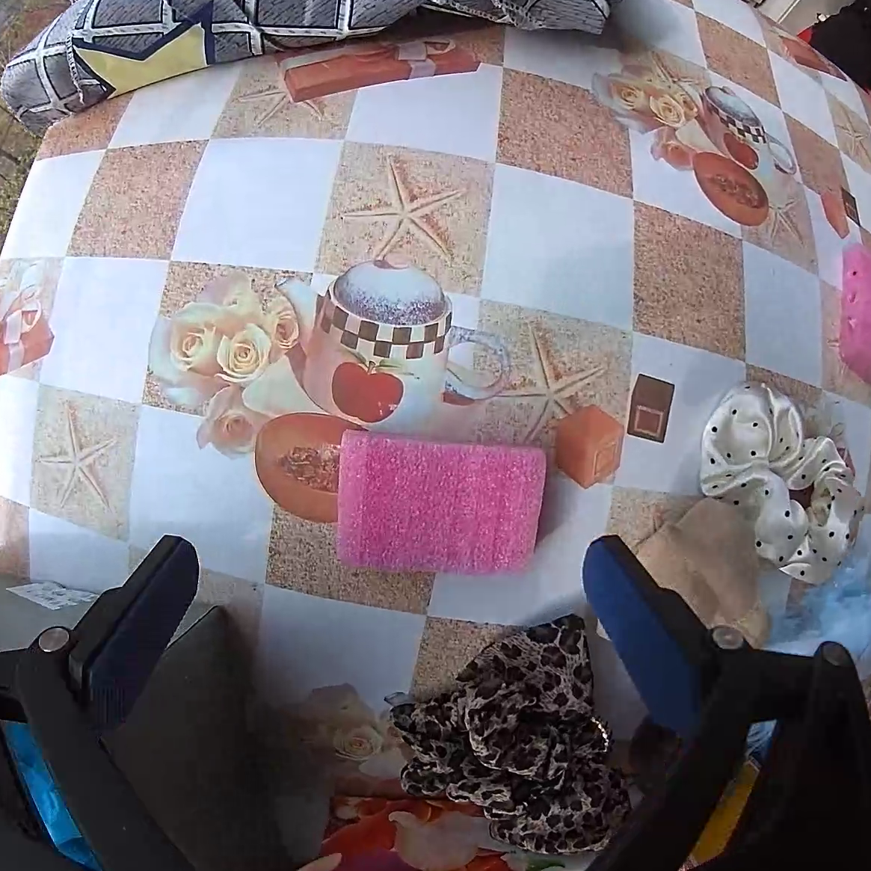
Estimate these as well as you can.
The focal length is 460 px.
- Starting a slow upward pan at the bottom of the picture, which would a viewer see before the other: the leopard-print scrunchie or the pink sponge?
- the leopard-print scrunchie
- Ranking the objects by how close they appear to the image's bottom edge, closest first, does the leopard-print scrunchie rank above the pink sponge?
- yes
